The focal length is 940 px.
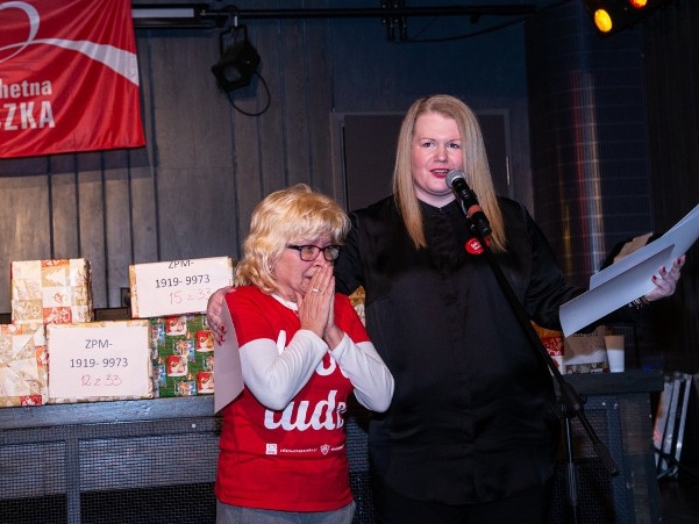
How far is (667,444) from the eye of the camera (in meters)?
5.78

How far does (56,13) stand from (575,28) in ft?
11.0

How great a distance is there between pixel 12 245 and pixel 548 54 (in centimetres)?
385

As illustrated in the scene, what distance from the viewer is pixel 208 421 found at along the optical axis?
2908mm

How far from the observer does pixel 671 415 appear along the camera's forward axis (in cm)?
584

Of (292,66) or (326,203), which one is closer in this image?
(326,203)

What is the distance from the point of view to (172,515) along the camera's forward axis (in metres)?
2.87

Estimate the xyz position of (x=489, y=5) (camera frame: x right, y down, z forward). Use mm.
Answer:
(996, -1837, 6758)

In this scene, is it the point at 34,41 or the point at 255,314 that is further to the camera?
the point at 34,41

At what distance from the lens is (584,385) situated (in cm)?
291

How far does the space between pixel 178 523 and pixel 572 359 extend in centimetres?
136

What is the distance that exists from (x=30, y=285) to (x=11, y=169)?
3.64m

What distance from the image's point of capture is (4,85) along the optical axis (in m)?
5.52

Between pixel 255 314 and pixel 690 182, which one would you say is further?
pixel 690 182

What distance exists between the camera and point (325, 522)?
2.00 m

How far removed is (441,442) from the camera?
192 cm

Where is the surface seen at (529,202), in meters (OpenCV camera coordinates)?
(1.28, -0.42, 6.80)

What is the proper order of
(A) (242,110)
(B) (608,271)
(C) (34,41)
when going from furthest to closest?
(A) (242,110), (C) (34,41), (B) (608,271)

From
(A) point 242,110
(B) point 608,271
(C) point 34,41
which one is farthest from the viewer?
(A) point 242,110

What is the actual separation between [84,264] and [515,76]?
463 cm

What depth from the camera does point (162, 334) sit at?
2.96 meters

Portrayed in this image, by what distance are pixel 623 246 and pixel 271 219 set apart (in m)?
2.90

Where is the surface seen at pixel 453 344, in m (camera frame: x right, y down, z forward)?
(0.21, 0.17, 1.96)
